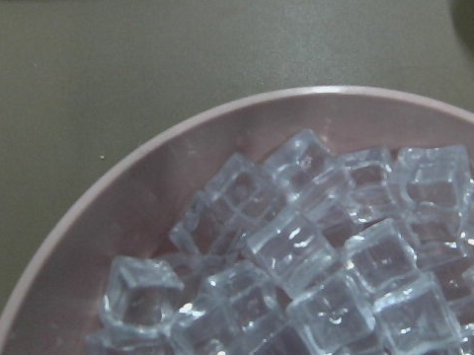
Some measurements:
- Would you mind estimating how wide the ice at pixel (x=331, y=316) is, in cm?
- 2.5 centimeters.
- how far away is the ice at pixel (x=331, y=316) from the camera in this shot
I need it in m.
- 0.159 meters.
